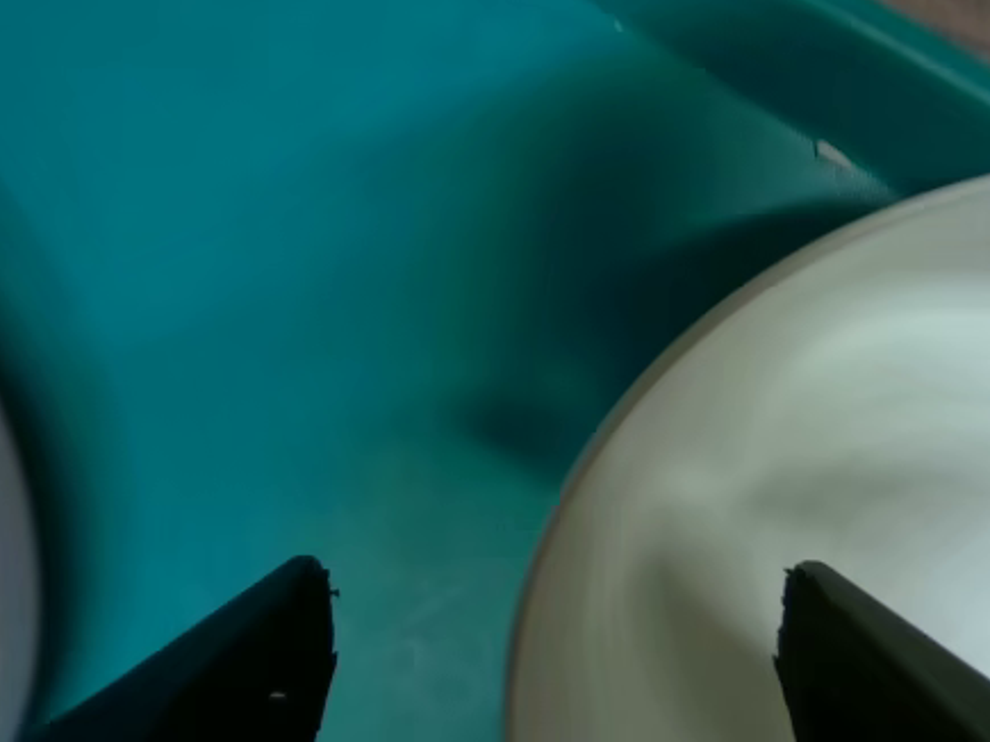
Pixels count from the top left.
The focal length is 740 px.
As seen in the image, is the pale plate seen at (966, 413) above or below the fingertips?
above

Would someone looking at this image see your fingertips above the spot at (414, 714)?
yes

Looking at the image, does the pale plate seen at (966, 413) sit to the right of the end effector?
yes

